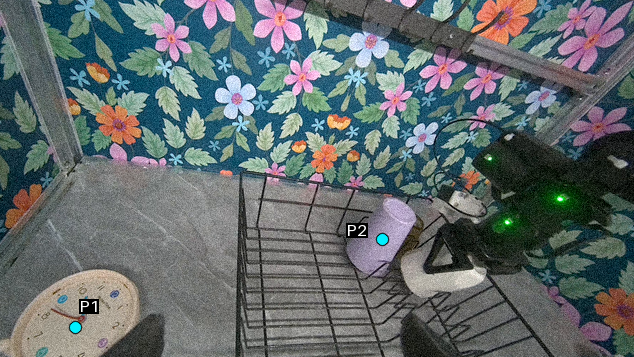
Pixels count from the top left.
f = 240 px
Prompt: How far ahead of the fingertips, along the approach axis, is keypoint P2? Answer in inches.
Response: Approx. 11.0 in.

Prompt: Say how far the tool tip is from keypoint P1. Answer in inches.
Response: About 13.5 in straight-line.

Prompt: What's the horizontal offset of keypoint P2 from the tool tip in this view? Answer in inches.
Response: I'd say 7.0 in right.

